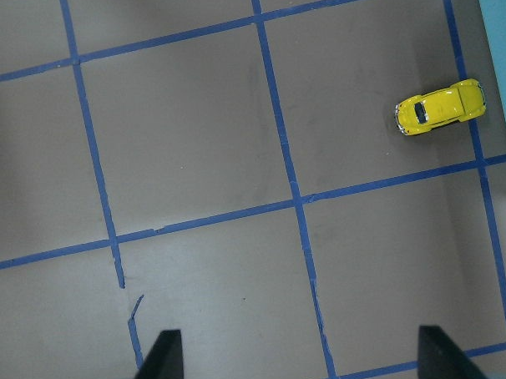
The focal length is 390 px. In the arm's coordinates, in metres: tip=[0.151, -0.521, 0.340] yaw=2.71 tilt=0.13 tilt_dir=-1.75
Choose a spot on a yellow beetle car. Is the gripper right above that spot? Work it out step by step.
Yellow beetle car: pixel (461, 102)
Going straight down, the gripper lands at: (288, 248)
Offset right in the image: about 0.208 m
Offset up in the image: about 0.174 m
Image right, in the arm's axes = (cos(yaw), sin(yaw)) = (cos(2.71), sin(2.71)) = (-0.908, 0.418)
Image up, in the arm's axes = (-sin(yaw), cos(yaw)) = (-0.418, -0.908)
Move = offset right * image right + offset up * image up = 0.208 * (-0.908, 0.418) + 0.174 * (-0.418, -0.908) = (-0.262, -0.071) m
Target = tip + move = (0.151, -0.521) + (-0.262, -0.071) = (-0.111, -0.592) m
Distance to move = sqrt((-0.262)^2 + (-0.071)^2) = 0.271 m
Lined up (within 0.02 m)? 0.271 >= 0.02, so no
